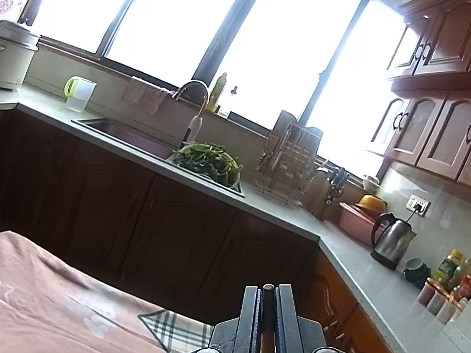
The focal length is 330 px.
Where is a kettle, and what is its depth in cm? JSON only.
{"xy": [388, 248], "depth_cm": 142.0}
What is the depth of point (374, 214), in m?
1.631
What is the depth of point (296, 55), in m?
1.828
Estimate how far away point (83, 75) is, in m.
1.490
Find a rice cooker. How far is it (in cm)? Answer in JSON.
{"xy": [12, 46], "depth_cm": 95.1}
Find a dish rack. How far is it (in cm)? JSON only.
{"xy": [286, 165], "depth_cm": 161.4}
